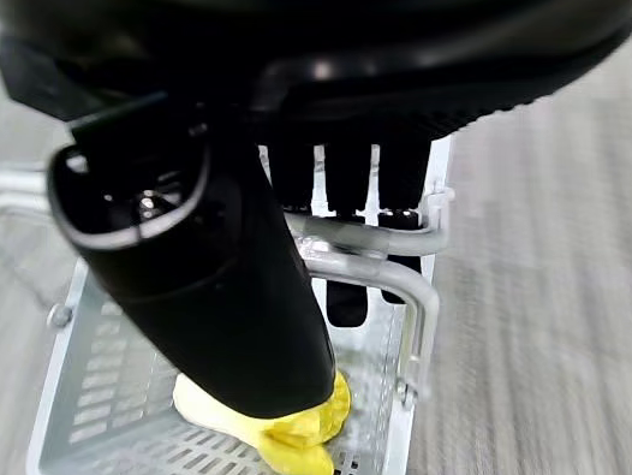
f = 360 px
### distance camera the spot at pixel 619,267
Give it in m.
0.60

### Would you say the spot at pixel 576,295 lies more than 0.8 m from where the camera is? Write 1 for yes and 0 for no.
0

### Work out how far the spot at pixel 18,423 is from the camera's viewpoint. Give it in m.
0.69

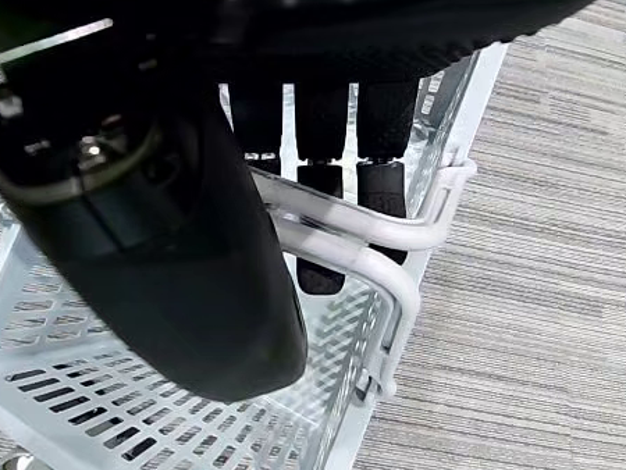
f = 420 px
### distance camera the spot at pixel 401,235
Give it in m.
0.11

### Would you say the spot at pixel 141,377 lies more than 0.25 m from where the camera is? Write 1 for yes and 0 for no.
1

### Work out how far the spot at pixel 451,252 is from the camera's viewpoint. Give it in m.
0.70

